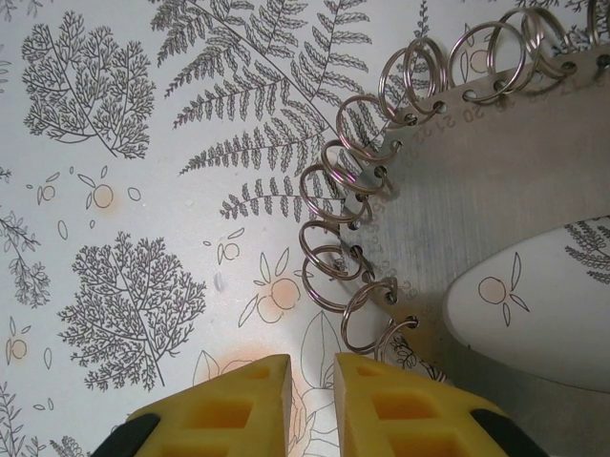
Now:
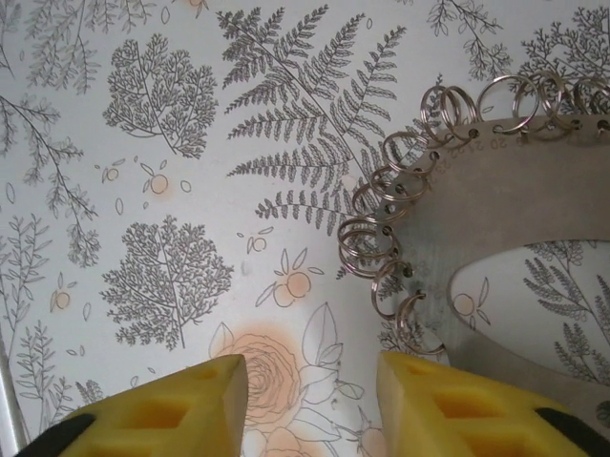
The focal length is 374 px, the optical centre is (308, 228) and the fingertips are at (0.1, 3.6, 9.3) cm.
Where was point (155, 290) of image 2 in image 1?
[120, 323]
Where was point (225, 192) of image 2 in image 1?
[181, 193]
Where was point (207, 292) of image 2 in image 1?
[180, 317]
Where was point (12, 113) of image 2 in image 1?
out of view
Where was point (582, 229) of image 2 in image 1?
out of view
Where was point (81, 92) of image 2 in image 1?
out of view
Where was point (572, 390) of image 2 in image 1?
out of view
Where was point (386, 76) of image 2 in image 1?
[354, 16]
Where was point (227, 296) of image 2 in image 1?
[203, 318]
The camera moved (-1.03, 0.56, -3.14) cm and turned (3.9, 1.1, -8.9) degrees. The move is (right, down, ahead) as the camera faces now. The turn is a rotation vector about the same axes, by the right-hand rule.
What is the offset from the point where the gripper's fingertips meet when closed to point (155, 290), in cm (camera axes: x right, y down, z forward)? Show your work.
In image 1: (120, 323)
Lens distortion: small
With the camera's turn undone = (120, 323) rotated by (-3.9, -1.1, 8.9) degrees = (93, 320)
Disparity in x = 93 - 155 = -62 px
Pixels from centre = 93 - 308 = -215 px
Depth = (focal length * move right - pixels from centre * move ahead) / disparity = (374 * (-1.03) - (-215) * (-3.14)) / (-62) = (-385.22 - 675.1) / (-62) = -1060.32 / (-62) = 17.1 cm
Right of the camera = (x - centre x) * depth / focal length = (155 - 308) * 17.1 / 374 = -7.0 cm
Down from the camera = (y - centre y) * depth / focal length = (290 - 228) * 17.1 / 374 = 2.8 cm
From the fingertips = (right, down, depth) - fingertips = (-7.0, 2.8, 17.1) - (0.1, 3.6, 9.3) = (-7.1, -0.8, 7.8) cm
Would the fingertips close on that exact spot? no
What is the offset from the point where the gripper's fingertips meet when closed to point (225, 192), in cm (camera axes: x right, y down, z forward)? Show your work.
In image 1: (181, 193)
Lens distortion: small
With the camera's turn undone = (181, 193) rotated by (-3.9, -1.1, 8.9) degrees = (179, 199)
Disparity in x = 179 - 225 = -46 px
Pixels from centre = 179 - 308 = -129 px
Depth = (focal length * move right - pixels from centre * move ahead) / disparity = (374 * (-1.03) - (-129) * (-3.14)) / (-46) = (-385.22 - 405.06) / (-46) = -790.28 / (-46) = 17.2 cm
Right of the camera = (x - centre x) * depth / focal length = (225 - 308) * 17.2 / 374 = -3.8 cm
Down from the camera = (y - centre y) * depth / focal length = (192 - 228) * 17.2 / 374 = -1.7 cm
From the fingertips = (right, down, depth) - fingertips = (-3.8, -1.7, 17.2) - (0.1, 3.6, 9.3) = (-3.9, -5.3, 7.9) cm
Would the fingertips close on that exact spot? no
